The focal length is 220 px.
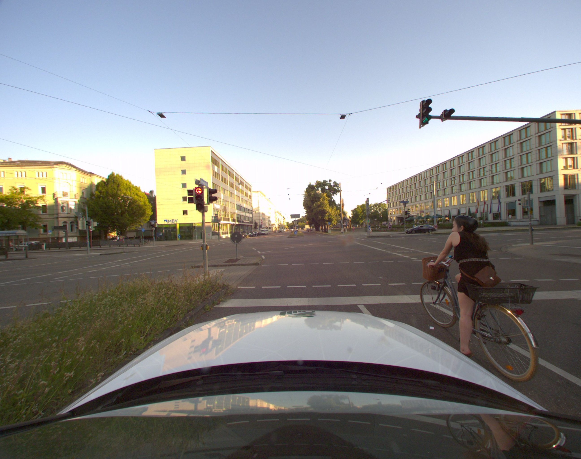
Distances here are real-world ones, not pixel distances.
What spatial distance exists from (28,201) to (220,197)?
3480 centimetres

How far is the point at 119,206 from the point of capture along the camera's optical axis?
1784 inches

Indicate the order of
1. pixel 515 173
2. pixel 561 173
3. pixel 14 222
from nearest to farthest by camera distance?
pixel 14 222 → pixel 561 173 → pixel 515 173

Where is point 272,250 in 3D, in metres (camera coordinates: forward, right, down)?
(16.07, -1.63, 1.66)

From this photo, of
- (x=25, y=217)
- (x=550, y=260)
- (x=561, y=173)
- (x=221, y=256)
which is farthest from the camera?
(x=561, y=173)

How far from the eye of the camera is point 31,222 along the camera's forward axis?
38935 mm

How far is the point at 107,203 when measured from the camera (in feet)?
143

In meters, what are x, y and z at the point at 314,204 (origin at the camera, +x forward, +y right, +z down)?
(69.40, 6.23, -7.64)

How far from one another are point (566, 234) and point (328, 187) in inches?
1993

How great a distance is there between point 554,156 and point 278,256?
64.7 m

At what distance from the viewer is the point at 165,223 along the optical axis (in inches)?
2111

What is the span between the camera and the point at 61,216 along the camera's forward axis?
43.8 m

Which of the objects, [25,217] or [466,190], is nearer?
[25,217]

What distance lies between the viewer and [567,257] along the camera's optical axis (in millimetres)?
9573

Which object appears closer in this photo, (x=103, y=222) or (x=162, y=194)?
(x=103, y=222)

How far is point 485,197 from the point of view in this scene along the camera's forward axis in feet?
177

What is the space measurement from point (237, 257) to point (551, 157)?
66809mm

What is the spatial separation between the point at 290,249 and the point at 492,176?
69806mm

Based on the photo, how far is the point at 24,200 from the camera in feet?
127

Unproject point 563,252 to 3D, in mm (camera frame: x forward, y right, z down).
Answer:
(10838, 13404, 1204)

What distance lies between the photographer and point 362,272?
755cm

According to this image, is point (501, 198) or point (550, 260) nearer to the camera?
point (550, 260)

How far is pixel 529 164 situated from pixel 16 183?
108306 mm
